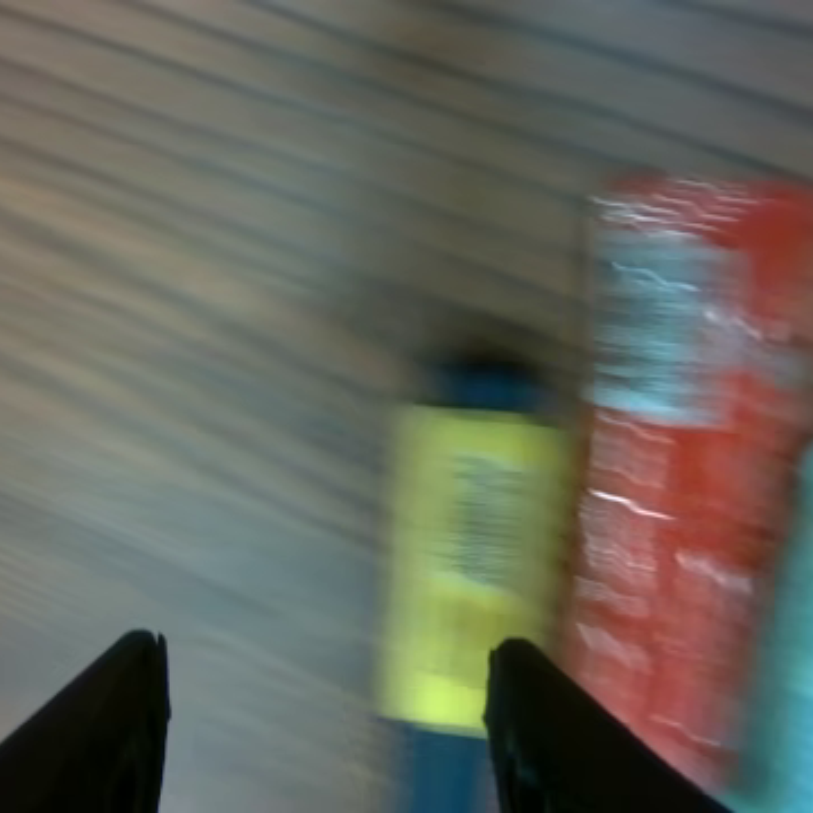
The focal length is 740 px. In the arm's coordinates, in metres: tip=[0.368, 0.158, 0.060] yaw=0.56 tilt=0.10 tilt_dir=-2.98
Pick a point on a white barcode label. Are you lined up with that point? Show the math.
White barcode label: pixel (665, 292)
Spot straight below the gripper: (364, 450)
Gap right in the image: about 0.056 m
Gap up in the image: about 0.036 m
Image right, in the arm's axes = (cos(yaw), sin(yaw)) = (cos(0.56), sin(0.56)) = (0.847, 0.531)
Image up, in the arm's axes = (-sin(yaw), cos(yaw)) = (-0.531, 0.847)
Move = gap right * image right + gap up * image up = 0.056 * (0.847, 0.531) + 0.036 * (-0.531, 0.847) = (0.028, 0.060) m
Goal = tip + move = (0.368, 0.158) + (0.028, 0.060) = (0.396, 0.218) m
Distance to move = sqrt(0.028^2 + 0.060^2) = 0.066 m
Lined up (within 0.02 m)? 0.066 >= 0.02, so no
